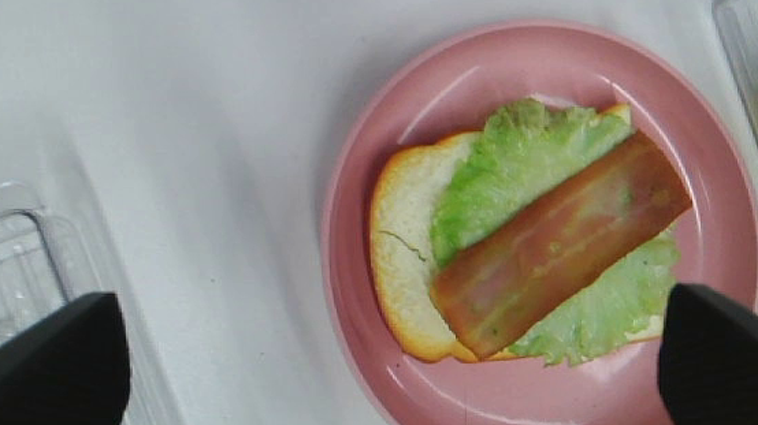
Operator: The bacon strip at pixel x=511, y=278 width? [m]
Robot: roughly 0.044m
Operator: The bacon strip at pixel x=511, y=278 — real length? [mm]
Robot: 124mm end to end.
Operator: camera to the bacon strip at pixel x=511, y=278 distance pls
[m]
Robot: It's roughly 0.294m from the lens.
